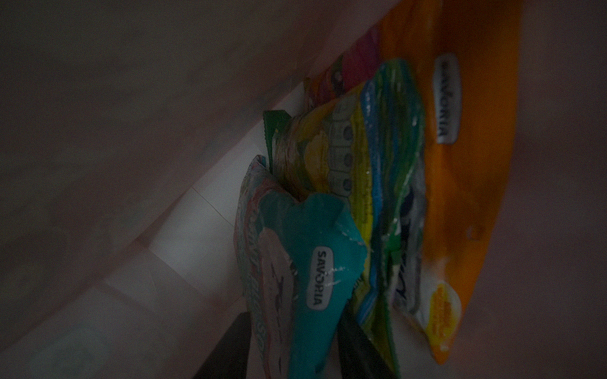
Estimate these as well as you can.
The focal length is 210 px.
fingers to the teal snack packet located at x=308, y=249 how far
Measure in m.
0.041m in a straight line.
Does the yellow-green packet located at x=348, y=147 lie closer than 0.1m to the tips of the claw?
Yes.
